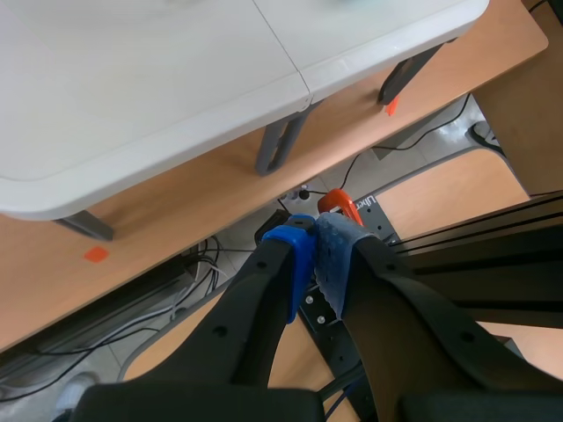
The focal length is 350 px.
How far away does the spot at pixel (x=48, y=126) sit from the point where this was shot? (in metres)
Its depth is about 0.252 metres.
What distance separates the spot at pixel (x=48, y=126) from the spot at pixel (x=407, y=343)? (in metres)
Close to 0.283 metres.
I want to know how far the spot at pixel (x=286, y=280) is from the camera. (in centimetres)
I'd say 10.2 centimetres.
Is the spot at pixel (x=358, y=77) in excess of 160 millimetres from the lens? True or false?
True.
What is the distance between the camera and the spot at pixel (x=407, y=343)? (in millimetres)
Roughly 76 millimetres.
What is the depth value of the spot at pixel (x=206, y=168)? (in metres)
I'd estimate 0.498 metres.
